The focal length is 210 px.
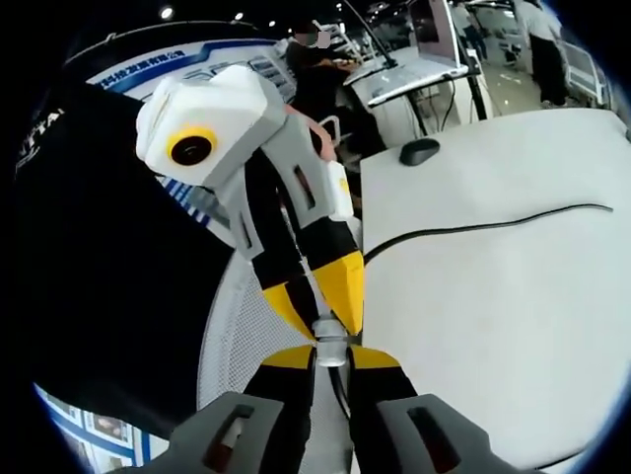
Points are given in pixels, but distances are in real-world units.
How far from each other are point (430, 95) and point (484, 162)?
2.353 metres

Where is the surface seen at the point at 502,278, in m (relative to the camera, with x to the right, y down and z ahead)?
(0.221, 0.041, 0.187)

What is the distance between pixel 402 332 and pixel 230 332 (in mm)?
210

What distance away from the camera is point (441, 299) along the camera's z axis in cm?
22.6

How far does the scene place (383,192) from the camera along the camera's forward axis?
0.397m

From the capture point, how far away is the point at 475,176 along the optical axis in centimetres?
28.5

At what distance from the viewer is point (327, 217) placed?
0.340ft

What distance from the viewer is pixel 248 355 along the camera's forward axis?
8.32 inches

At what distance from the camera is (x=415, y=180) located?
36.3 cm

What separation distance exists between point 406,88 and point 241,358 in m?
0.562

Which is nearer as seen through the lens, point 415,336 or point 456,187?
point 415,336

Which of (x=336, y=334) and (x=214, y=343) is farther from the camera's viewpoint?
(x=214, y=343)

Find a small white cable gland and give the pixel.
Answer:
(332, 337)

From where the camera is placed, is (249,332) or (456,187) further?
(456,187)

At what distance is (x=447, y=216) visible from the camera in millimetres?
284

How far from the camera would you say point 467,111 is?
4.032ft

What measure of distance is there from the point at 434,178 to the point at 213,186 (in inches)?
14.34

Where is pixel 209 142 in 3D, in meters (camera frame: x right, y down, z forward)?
(-0.057, -0.051, 0.083)
